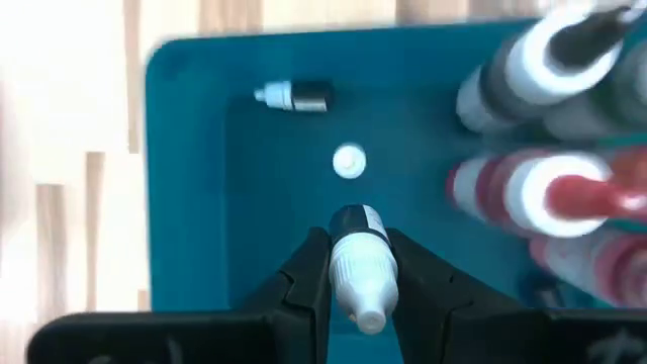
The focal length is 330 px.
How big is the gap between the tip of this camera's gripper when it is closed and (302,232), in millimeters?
116

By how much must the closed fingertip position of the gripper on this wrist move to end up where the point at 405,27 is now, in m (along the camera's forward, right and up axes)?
(0.031, 0.025, 0.085)

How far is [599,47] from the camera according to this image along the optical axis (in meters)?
0.094

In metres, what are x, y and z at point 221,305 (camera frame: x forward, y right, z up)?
(0.228, -0.071, -0.085)

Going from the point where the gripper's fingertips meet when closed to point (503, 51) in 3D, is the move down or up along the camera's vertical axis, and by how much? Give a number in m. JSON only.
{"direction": "up", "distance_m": 0.069}

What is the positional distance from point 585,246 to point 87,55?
0.331 metres

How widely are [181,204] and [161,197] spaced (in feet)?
0.057

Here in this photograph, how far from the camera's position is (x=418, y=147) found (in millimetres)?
207

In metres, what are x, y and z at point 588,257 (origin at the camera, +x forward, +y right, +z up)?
(0.145, 0.118, -0.033)

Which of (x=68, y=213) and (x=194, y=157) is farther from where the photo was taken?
(x=68, y=213)

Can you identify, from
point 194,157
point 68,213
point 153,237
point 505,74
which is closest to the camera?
point 505,74

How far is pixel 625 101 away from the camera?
121 millimetres

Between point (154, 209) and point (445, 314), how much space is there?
14.9cm

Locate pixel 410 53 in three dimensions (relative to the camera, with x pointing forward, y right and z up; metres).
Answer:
(0.161, 0.043, 0.064)

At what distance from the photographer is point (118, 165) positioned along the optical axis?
240mm

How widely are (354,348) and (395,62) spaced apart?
17.8 cm

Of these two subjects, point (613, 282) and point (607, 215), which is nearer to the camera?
point (607, 215)

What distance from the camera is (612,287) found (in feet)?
0.432

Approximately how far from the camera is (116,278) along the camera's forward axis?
0.245 meters

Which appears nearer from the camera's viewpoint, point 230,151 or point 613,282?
point 613,282

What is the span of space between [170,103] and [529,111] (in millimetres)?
168

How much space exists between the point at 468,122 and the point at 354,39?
3.02 inches

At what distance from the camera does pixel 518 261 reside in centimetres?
20.2

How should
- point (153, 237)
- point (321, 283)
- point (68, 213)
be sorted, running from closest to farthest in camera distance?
point (321, 283) < point (153, 237) < point (68, 213)

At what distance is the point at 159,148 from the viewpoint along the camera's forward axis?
16.6 centimetres

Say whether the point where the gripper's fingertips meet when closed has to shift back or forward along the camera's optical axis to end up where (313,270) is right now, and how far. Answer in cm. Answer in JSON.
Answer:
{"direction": "back", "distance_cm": 3.5}

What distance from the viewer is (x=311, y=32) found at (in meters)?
0.147
